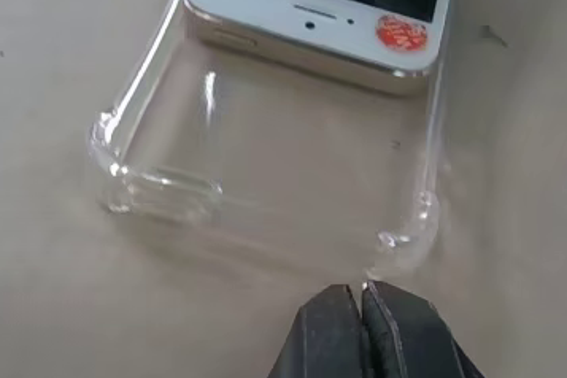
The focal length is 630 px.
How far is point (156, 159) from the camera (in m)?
0.11
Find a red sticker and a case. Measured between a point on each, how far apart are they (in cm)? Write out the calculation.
Red sticker: pixel (402, 35), depth ~ 13.0 cm
Case: pixel (307, 170), depth ~ 11.7 cm
Gap across the image ~ 3.6 cm
Depth gap = 13.0 - 11.7 = 1.3 cm
Straight-line distance = sqrt(gap across the image**2 + depth gap**2) = sqrt(3.6**2 + 1.3**2) = 3.8 cm
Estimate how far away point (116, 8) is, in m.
0.13
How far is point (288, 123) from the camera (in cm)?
12.3
